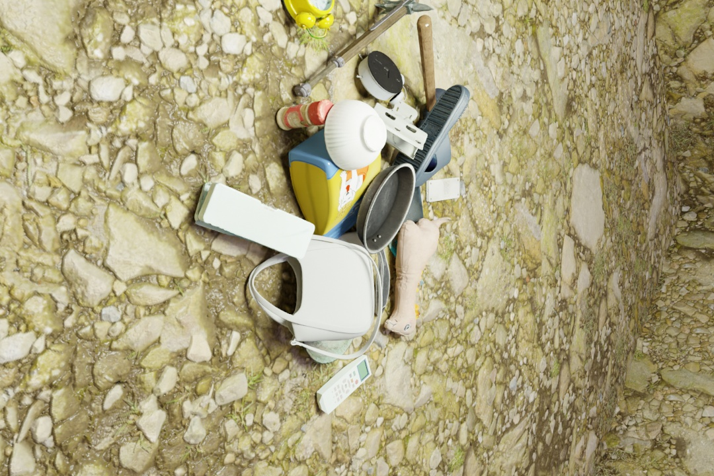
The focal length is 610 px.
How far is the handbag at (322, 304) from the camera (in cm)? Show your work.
Opposite edges: (247, 287), (383, 287)
Actual span across the view ≈ 23.6 cm
Span in the image = 383 − 247 = 136 px
Distance = focal length × actual span ÷ span in the image = 610 × 23.6 ÷ 136 = 105.9 cm
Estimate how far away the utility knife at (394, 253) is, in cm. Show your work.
Opposite edges: (388, 248), (421, 277)
Actual span across the view ≈ 9.9 cm
Span in the image = √((421 − 388)² + (277 − 248)²) = 44 px
Distance = focal length × actual span ÷ span in the image = 610 × 9.9 ÷ 44 = 137.2 cm
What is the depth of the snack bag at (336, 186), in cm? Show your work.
Opposite edges: (376, 155), (336, 237)
Actual span across the view ≈ 16.8 cm
Span in the image = √((376 − 336)² + (237 − 155)²) = 91 px
Distance = focal length × actual span ÷ span in the image = 610 × 16.8 ÷ 91 = 112.6 cm
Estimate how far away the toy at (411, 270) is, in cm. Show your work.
Opposite edges: (425, 218), (390, 331)
Actual span across the view ≈ 26.3 cm
Span in the image = √((425 − 390)² + (331 − 218)²) = 118 px
Distance = focal length × actual span ÷ span in the image = 610 × 26.3 ÷ 118 = 136.0 cm
